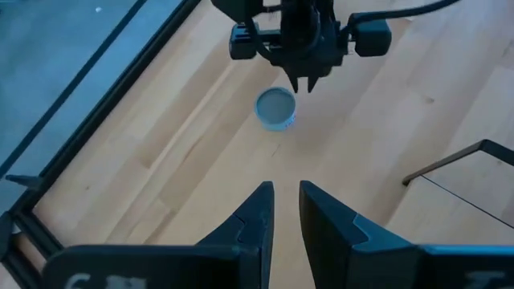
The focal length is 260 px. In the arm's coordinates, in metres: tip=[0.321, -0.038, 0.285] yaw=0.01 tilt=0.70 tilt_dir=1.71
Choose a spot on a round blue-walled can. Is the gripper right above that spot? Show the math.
Round blue-walled can: at (275, 103)
Spot straight below the gripper: (287, 226)
Error right in the image ≈ -0.012 m
Error up in the image ≈ 0.188 m
Image right, in the arm's axes = (cos(yaw), sin(yaw)) = (cos(0.01), sin(0.01)) = (1.000, 0.010)
Image up, in the arm's axes = (-sin(yaw), cos(yaw)) = (-0.010, 1.000)
Move = error right * image right + error up * image up = -0.012 * (1.000, 0.010) + 0.188 * (-0.010, 1.000) = (-0.014, 0.188) m
New position = tip + move = (0.321, -0.038) + (-0.014, 0.188) = (0.307, 0.150) m
Distance to move = sqrt((-0.014)^2 + 0.188^2) = 0.189 m
Lined up (within 0.02 m)? 0.189 >= 0.02, so no
